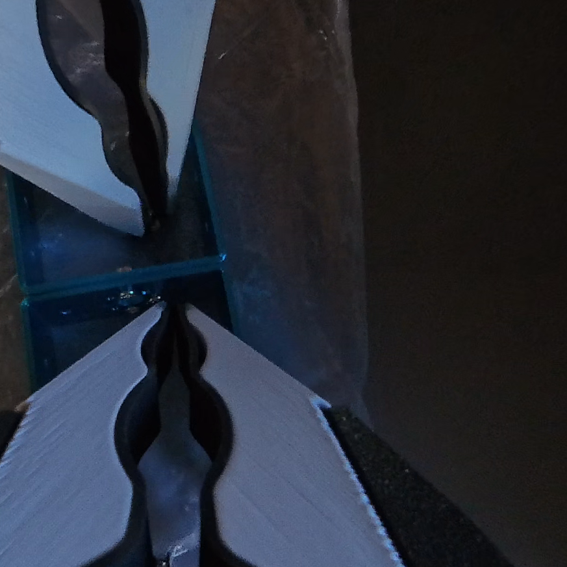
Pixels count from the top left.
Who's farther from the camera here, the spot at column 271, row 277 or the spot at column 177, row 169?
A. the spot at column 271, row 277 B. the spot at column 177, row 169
A.
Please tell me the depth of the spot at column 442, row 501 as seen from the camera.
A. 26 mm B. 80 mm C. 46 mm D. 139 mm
B.
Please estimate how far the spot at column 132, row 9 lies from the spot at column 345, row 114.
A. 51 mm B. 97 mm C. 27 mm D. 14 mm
B.
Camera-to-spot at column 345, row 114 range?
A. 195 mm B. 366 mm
A.
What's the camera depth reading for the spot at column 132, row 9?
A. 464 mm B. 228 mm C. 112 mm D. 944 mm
C.
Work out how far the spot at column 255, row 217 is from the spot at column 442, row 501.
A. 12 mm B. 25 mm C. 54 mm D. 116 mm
D.
